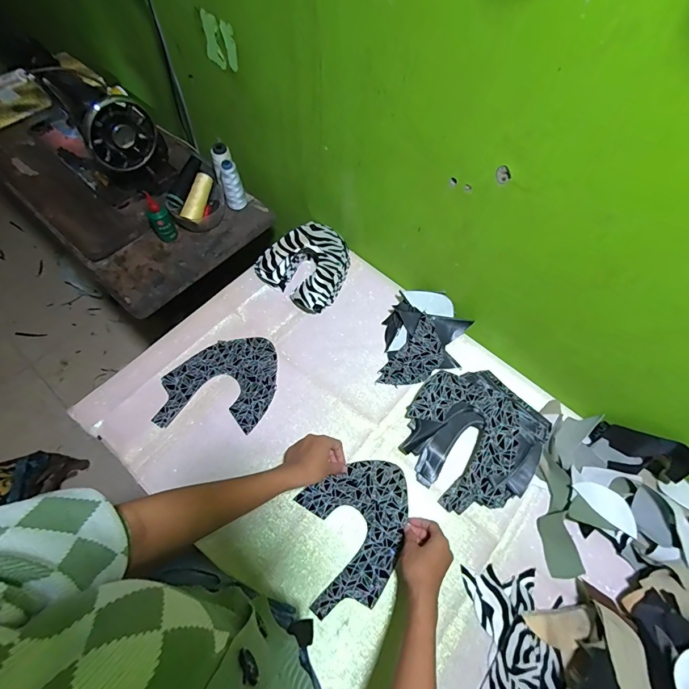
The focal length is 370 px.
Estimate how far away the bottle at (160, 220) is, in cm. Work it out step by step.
Edges: (144, 191), (169, 242)
Real span ≈ 12.3 cm
Apparent span = √((169 - 144)² + (242 - 191)²) = 57 px
Depth = focal length · real span / apparent span = 370 · 12.3 / 57 = 79.8 cm
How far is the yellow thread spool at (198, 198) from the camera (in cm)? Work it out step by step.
Edges: (209, 175), (189, 221)
Real span ≈ 11.0 cm
Apparent span = √((209 - 189)² + (221 - 175)²) = 50 px
Depth = focal length · real span / apparent span = 370 · 11.0 / 50 = 81.4 cm
